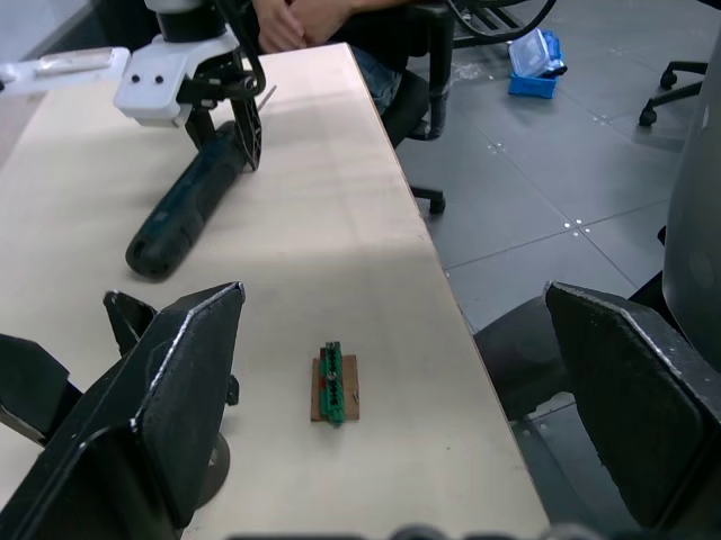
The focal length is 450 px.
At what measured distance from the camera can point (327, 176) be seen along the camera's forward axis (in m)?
0.395

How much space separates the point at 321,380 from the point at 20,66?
1089 mm

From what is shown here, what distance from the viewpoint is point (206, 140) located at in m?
0.388

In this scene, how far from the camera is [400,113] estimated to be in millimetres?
963

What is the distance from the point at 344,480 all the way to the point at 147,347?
18.8 cm

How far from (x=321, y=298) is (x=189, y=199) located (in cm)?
13.3

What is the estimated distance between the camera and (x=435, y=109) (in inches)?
38.37

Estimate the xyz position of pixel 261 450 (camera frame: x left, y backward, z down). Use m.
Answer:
(0.055, -0.240, 0.099)

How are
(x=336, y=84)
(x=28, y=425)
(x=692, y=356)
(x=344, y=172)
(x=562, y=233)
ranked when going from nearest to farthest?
1. (x=692, y=356)
2. (x=28, y=425)
3. (x=344, y=172)
4. (x=336, y=84)
5. (x=562, y=233)

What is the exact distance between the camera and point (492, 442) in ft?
0.765

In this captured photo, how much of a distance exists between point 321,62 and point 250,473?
48.8 cm

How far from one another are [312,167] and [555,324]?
0.340 meters

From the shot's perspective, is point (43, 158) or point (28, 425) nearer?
point (28, 425)

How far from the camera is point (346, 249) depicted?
0.335 metres

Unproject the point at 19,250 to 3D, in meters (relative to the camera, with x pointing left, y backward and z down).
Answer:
(0.283, -0.361, -0.014)

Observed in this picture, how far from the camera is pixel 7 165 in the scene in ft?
1.489

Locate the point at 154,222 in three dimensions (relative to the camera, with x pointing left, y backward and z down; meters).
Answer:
(0.151, -0.321, -0.033)

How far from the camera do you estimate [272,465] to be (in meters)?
0.234

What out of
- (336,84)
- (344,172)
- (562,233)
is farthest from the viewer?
(562,233)

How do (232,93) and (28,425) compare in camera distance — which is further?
(232,93)

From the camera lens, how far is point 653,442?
66mm

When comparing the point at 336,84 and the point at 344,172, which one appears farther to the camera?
the point at 336,84

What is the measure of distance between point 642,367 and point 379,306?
0.231 m
